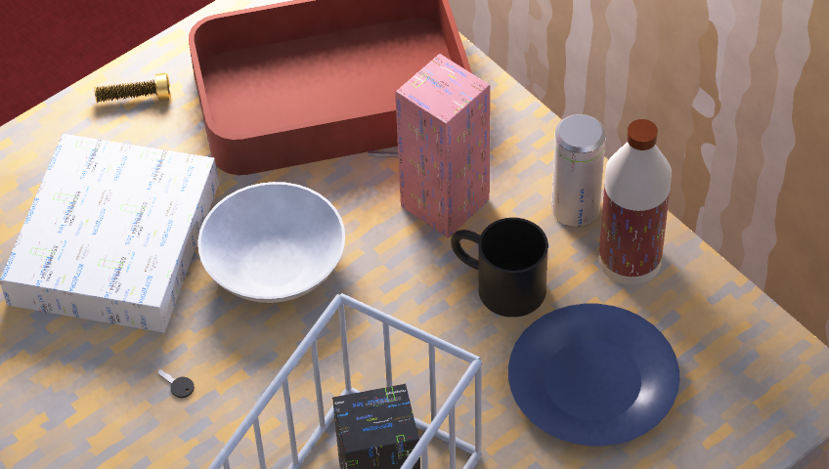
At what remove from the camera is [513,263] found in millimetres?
2210

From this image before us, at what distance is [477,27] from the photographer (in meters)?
2.787

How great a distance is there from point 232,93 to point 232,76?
0.026m

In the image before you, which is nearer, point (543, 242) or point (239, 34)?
point (543, 242)

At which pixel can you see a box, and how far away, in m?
(110,233), 2.195 m

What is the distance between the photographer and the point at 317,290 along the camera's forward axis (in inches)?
86.59

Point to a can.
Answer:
(578, 170)

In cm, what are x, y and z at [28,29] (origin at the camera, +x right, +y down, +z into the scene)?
(-67.7, -36.0, 360.9)

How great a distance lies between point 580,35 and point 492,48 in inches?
9.11

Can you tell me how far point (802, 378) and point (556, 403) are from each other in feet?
0.837

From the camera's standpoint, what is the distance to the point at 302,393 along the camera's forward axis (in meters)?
2.120

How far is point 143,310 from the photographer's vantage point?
2.144 m

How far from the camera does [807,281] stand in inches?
96.84

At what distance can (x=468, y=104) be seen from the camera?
82.82 inches

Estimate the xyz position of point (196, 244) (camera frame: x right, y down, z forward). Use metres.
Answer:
(-0.237, 0.011, 2.241)

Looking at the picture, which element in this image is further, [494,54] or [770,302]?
[494,54]

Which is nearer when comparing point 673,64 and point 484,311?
point 484,311

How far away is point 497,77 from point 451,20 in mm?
88

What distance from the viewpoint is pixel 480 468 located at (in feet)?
6.757
